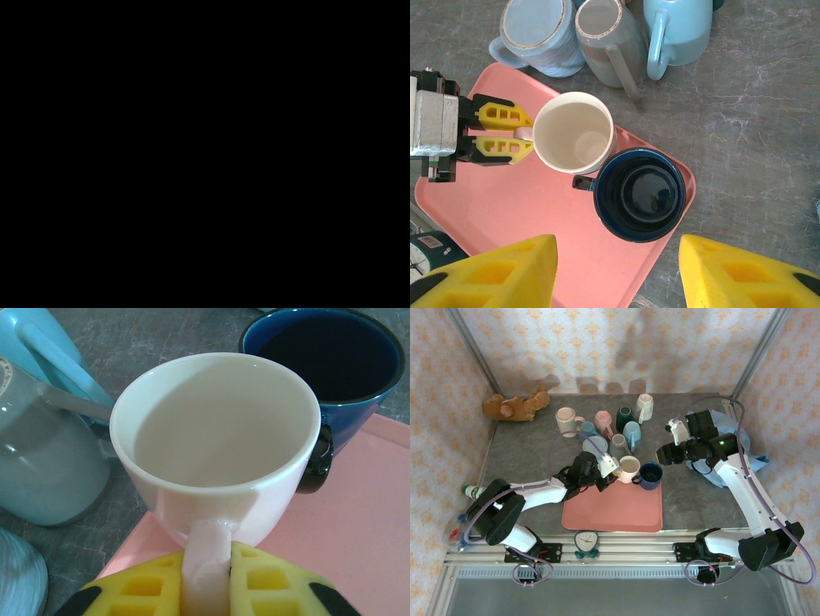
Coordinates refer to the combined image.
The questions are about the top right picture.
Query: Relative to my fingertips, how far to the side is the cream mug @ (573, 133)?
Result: For the cream mug @ (573, 133): 5.5 centimetres to the left.
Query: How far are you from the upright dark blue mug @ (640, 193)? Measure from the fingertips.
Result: Around 22.2 centimetres to the upright dark blue mug @ (640, 193).
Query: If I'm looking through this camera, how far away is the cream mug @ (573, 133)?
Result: It's about 30.9 centimetres away.
